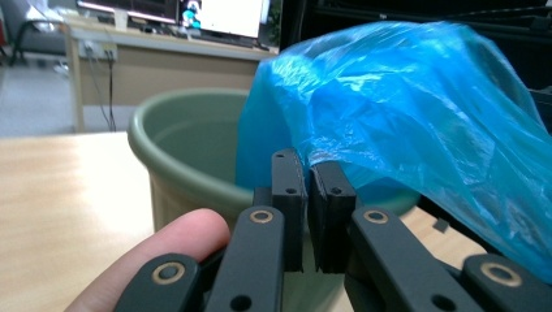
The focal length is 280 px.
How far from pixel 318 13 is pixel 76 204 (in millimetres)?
1511

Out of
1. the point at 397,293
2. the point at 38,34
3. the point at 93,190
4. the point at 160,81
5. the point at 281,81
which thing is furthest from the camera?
the point at 38,34

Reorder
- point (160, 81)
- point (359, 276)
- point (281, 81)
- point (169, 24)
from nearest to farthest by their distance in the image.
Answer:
point (359, 276) < point (281, 81) < point (160, 81) < point (169, 24)

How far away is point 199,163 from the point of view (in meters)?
0.30

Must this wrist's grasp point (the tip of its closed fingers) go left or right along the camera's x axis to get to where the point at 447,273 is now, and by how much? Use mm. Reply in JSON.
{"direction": "right", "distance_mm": 22}

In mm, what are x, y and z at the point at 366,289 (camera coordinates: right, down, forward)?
(22, 33, 69)

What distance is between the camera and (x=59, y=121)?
2004 mm

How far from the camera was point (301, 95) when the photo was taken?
0.498ft

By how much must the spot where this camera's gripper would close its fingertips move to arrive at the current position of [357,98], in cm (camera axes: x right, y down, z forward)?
(3.3, -3.8, 3.5)

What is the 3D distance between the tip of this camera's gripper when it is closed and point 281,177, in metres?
0.03

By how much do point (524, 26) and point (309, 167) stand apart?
1248 millimetres

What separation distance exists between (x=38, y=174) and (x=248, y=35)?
2046 mm

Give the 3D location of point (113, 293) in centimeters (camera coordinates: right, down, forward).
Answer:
(-3.5, 3.0, 6.1)

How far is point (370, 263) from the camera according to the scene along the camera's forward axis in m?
0.06

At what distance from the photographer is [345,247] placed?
82 mm

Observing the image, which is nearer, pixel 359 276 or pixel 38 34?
pixel 359 276

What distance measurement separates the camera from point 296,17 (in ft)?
5.25

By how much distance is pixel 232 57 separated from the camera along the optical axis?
74.44 inches

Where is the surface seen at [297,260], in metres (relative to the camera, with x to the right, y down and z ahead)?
(0.006, 0.030, 0.082)

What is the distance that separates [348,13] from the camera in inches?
54.60

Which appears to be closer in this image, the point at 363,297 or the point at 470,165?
the point at 363,297

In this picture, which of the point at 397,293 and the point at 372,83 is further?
the point at 372,83

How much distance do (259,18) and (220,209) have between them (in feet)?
7.66

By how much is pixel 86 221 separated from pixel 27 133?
1.96 metres

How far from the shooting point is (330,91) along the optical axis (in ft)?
0.50

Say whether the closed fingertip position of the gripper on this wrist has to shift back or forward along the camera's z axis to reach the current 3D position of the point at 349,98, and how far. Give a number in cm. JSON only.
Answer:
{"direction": "forward", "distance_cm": 3.6}
